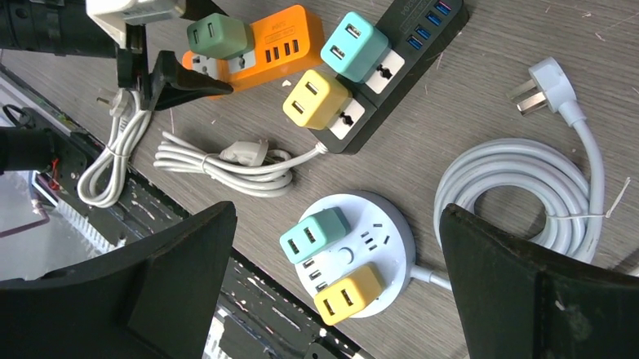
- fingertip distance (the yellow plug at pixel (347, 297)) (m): 0.133
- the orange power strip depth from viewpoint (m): 0.320
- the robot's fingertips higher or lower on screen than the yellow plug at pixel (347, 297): higher
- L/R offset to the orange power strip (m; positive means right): -0.044
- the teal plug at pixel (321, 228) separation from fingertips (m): 0.117
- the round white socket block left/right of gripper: right
